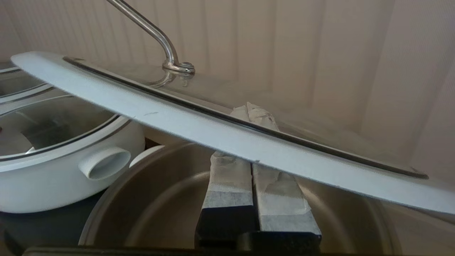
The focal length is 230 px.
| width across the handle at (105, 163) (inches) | 2 |
